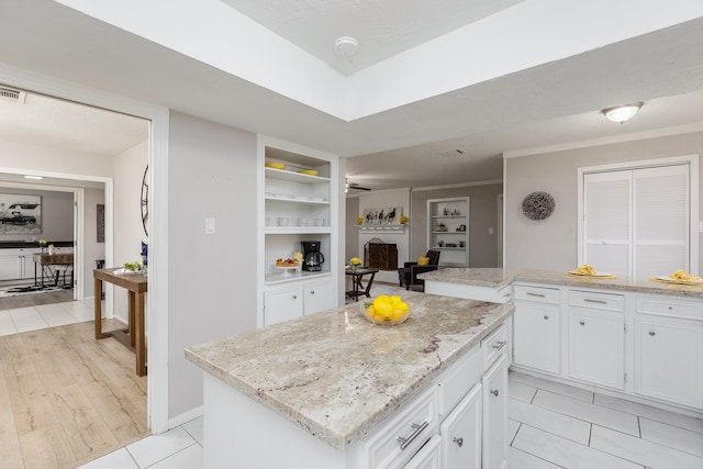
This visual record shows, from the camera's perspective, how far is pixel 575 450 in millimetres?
1923

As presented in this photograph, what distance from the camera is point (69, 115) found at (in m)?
3.04

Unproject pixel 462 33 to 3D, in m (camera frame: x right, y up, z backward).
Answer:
(0.64, 1.15, -1.78)

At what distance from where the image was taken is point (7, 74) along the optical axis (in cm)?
158

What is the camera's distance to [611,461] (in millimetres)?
1821

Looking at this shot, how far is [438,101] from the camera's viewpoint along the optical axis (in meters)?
2.00

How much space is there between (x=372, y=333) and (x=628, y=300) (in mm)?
2375

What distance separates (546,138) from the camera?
150 inches

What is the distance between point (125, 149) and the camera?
435cm

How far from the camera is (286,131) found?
8.74 ft

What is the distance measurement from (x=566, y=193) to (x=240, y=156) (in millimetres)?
4018

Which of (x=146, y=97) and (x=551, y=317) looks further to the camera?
(x=551, y=317)

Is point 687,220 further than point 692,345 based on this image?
Yes

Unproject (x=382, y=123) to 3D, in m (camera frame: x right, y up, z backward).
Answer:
(0.24, 0.87, -2.43)

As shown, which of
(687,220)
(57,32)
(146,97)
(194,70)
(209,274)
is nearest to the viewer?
(57,32)

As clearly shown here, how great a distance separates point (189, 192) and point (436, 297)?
188 cm

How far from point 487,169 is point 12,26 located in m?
5.97

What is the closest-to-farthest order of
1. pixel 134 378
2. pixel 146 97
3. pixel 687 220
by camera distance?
pixel 146 97 < pixel 134 378 < pixel 687 220

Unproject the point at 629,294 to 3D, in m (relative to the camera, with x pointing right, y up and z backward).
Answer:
(2.17, -0.47, -2.42)

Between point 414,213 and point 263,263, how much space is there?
5.97 meters

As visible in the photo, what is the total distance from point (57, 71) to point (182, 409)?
2.22 m

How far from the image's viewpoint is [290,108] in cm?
213

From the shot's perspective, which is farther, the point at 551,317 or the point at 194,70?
the point at 551,317
